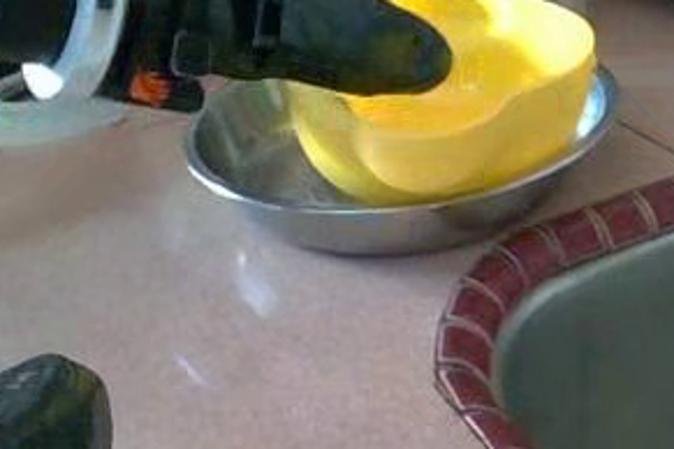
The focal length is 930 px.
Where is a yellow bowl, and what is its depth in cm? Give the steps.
Position in the image: (499, 119)
Opposite edges: (293, 112), (593, 62)
Apparent size = sqrt((593 - 293)^2 + (112 - 62)^2) = 304 px
True size: about 10.1 cm
Depth = focal length * true size / apparent size = 930 * 10.1 / 304 = 30.9 cm
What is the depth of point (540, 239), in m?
0.324
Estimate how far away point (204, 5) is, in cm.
26.6
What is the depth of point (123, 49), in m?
0.267
